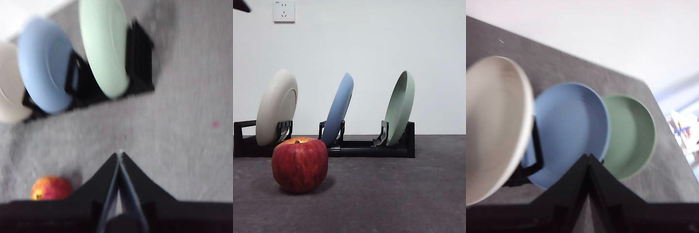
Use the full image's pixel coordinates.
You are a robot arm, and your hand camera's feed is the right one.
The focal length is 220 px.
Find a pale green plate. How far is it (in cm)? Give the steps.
Pixel: (632, 133)
Endpoints: (629, 96), (629, 177)
Size in the image = 177 - 96 = 81 px
Physical size ≈ 17.7 cm
Depth = focal length · physical size / size in the image = 220 · 17.7 / 81 = 48.1 cm
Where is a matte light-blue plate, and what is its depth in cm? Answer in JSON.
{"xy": [570, 131], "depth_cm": 42.3}
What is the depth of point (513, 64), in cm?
27.6
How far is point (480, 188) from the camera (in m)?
0.26
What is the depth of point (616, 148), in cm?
50.4
